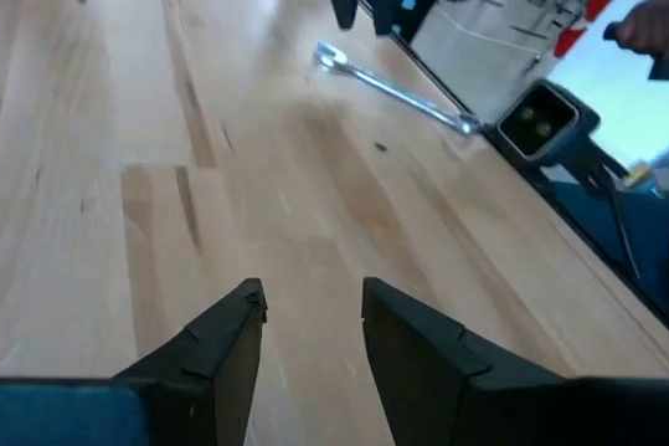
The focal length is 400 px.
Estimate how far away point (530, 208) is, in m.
0.26
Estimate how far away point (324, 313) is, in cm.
15.1
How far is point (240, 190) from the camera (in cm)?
18.1
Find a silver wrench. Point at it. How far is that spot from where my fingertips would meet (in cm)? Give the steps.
Where the fingertips would meet: pixel (318, 297), depth ≈ 11.0 cm
Silver wrench: pixel (332, 61), depth ≈ 31.1 cm
Ahead = object depth − fingertip depth = 31.1 − 11.0 = 20.1 cm
Right of the fingertips ≈ 3.0 cm
Down from the fingertips ≈ -14.8 cm
Total distance = √(ahead² + right² + down²) = √(20.1² + 3.0² + (-14.8)²) = 25.1 cm
